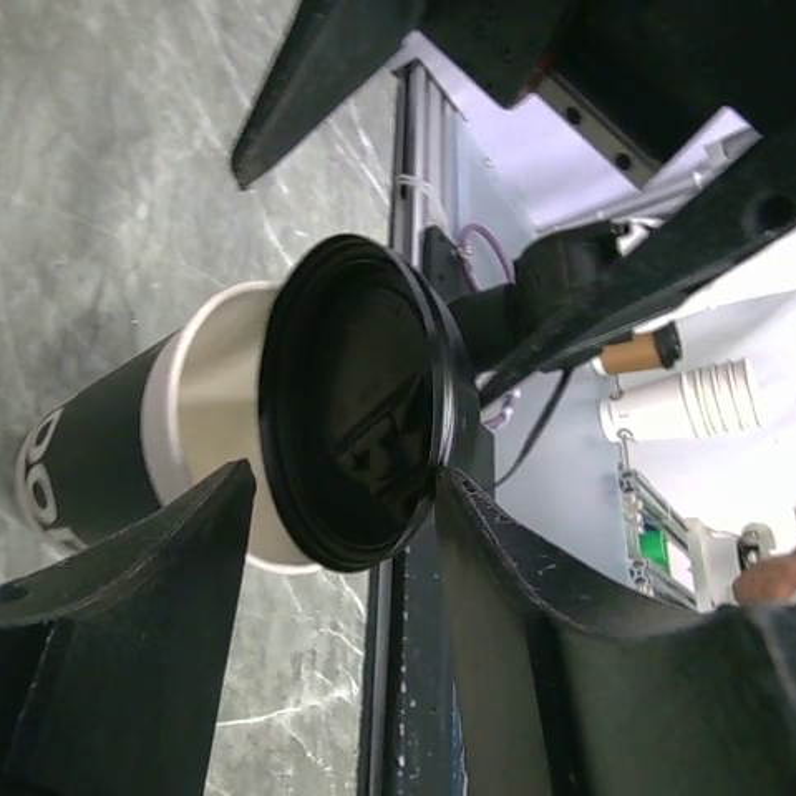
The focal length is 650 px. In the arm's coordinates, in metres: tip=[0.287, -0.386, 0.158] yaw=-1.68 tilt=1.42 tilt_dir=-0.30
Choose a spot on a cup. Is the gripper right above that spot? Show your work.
Cup: at (155, 427)
Spot straight below the gripper: (37, 556)
Offset right in the picture ≈ -0.024 m (as if seen from straight overhead; perspective puts the point's pixel right of the landing spot)
Offset up in the picture ≈ 0.015 m
Picture right, in the arm's axes = (cos(yaw), sin(yaw)) = (cos(-1.68), sin(-1.68)) = (-0.109, -0.994)
Picture up, in the arm's axes = (-sin(yaw), cos(yaw)) = (0.994, -0.109)
Move = offset right × picture right + offset up × picture up = -0.024 × (-0.109, -0.994) + 0.015 × (0.994, -0.109) = (0.018, 0.022) m
Goal = tip + move = (0.287, -0.386) + (0.018, 0.022) = (0.305, -0.364) m
Length of the move = √(0.018² + 0.022²) = 0.028 m
Lined up (within 0.02 m)? 0.028 ≥ 0.02, so no
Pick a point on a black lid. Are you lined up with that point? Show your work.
Black lid: at (367, 397)
Spot straight below the gripper: (37, 556)
Offset right in the picture ≈ 0.018 m
Offset up in the picture ≈ 0.030 m
Picture right, in the arm's axes = (cos(yaw), sin(yaw)) = (cos(-1.68), sin(-1.68)) = (-0.109, -0.994)
Picture up, in the arm's axes = (-sin(yaw), cos(yaw)) = (0.994, -0.109)
Move = offset right × picture right + offset up × picture up = 0.018 × (-0.109, -0.994) + 0.030 × (0.994, -0.109) = (0.028, -0.021) m
Goal = tip + move = (0.287, -0.386) + (0.028, -0.021) = (0.315, -0.407) m
Length of the move = √(0.028² + (-0.021)²) = 0.035 m
Lined up (within 0.02 m)? 0.035 ≥ 0.02, so no
